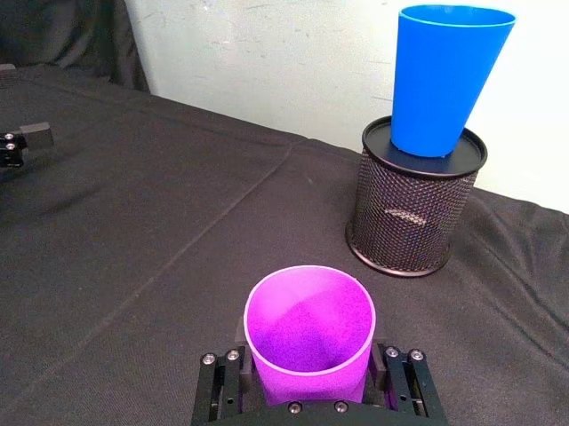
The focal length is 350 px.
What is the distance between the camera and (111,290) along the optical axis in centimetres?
26.6

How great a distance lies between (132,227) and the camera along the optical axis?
1.047 ft

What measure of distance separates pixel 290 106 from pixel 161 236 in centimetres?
55.7

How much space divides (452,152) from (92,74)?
771 millimetres

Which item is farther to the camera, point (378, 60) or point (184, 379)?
point (378, 60)

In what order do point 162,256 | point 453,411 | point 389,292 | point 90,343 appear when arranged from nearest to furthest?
1. point 453,411
2. point 90,343
3. point 389,292
4. point 162,256

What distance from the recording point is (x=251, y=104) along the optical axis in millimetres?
840

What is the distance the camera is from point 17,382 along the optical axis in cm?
21.3

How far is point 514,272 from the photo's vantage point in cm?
27.6

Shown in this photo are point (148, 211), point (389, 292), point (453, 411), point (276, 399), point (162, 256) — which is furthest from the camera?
point (148, 211)

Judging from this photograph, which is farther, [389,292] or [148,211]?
[148,211]

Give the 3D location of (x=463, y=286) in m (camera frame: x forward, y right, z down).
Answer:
(0.267, 0.138, 0.055)

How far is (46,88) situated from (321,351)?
0.647 metres

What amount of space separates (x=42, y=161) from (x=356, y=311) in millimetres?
420

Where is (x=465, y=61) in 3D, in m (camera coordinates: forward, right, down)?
(0.186, 0.098, -0.082)

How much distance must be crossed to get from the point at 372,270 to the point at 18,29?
755 millimetres

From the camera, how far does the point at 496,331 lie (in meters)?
0.237

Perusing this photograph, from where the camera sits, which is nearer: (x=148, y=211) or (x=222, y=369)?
(x=222, y=369)

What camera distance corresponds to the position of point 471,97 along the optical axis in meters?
0.206

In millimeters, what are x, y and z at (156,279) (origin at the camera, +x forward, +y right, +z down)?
(274, -100, 51)

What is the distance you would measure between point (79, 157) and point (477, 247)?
0.434 m

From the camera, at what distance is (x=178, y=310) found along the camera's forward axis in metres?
0.253

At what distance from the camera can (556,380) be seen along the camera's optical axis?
21.3cm
